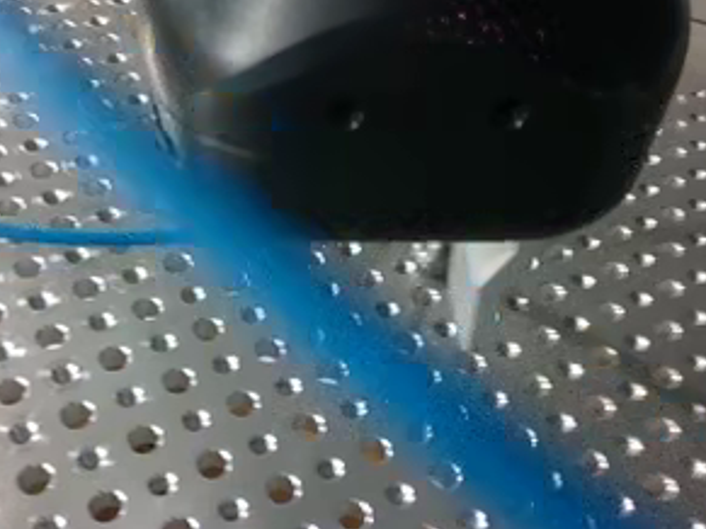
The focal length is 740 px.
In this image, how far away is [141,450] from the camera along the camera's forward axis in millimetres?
199

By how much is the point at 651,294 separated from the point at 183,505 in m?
0.172

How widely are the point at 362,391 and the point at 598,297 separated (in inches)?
3.67

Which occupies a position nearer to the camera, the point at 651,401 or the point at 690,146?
the point at 651,401

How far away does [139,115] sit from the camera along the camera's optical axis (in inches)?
11.07

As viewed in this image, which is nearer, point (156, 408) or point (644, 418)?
point (156, 408)

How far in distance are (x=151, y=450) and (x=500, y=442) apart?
0.099 metres

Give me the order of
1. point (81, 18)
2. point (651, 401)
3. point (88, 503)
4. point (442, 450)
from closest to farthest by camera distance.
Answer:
point (88, 503) < point (442, 450) < point (651, 401) < point (81, 18)

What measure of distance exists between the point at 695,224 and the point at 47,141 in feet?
0.798

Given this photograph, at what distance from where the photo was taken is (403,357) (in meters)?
0.226

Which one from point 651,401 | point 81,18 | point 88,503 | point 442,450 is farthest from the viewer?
point 81,18

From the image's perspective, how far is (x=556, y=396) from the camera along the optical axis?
0.226 meters

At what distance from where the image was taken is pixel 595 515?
202 mm

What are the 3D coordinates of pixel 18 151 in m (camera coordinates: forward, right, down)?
(0.258, -0.118, -0.040)

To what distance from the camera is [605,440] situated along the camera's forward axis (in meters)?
0.219

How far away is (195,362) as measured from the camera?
0.214 metres

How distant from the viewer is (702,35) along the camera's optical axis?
1.264ft

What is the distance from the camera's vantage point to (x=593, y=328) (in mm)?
246

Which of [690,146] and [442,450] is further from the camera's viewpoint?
[690,146]

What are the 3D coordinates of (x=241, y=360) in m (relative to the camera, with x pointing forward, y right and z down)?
(0.217, -0.033, 0.028)

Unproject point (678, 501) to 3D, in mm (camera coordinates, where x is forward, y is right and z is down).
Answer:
(209, 91, 66)

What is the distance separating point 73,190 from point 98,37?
92mm

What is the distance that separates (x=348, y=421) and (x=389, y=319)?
0.131 ft
